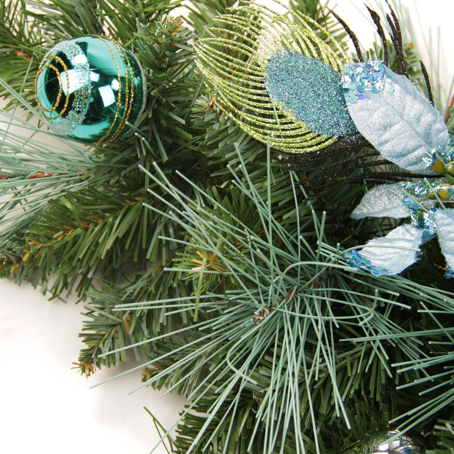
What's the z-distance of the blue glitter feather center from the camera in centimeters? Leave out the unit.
36.2

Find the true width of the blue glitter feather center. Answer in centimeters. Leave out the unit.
3.2

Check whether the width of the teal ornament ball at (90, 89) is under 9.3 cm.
yes

